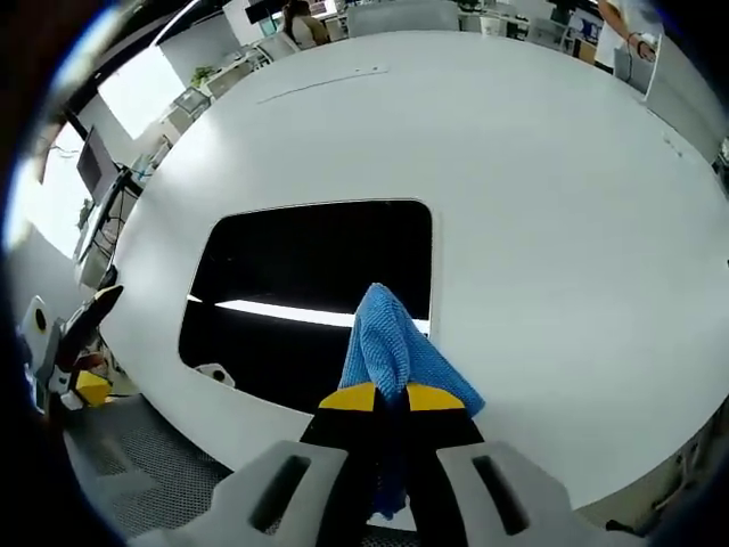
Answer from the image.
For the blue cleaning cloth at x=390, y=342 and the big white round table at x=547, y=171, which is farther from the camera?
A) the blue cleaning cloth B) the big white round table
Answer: B) the big white round table
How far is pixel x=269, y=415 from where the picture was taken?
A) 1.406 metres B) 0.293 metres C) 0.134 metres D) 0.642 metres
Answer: C) 0.134 metres
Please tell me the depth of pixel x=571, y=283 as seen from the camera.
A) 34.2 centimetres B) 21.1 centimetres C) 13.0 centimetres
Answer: C) 13.0 centimetres
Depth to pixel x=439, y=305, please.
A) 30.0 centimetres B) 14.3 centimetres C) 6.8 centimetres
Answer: B) 14.3 centimetres
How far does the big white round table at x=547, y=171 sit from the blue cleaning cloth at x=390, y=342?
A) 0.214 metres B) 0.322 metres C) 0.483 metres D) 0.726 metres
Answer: A) 0.214 metres
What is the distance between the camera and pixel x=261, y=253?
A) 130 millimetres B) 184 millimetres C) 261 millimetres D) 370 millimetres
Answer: B) 184 millimetres
